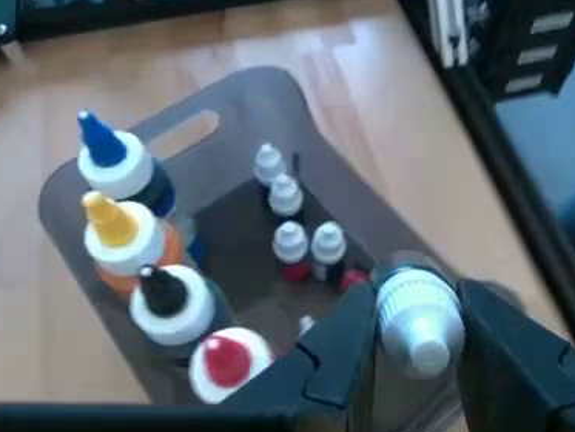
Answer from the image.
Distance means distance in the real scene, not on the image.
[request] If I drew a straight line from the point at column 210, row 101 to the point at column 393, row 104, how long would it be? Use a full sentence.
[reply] The distance from the point at column 210, row 101 to the point at column 393, row 104 is 14.8 cm.
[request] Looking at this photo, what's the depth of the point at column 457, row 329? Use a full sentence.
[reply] Looking through the camera, the point at column 457, row 329 is about 8.3 cm away.
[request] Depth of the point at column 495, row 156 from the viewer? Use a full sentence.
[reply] From the viewpoint of this photo, the point at column 495, row 156 is 33.0 cm away.
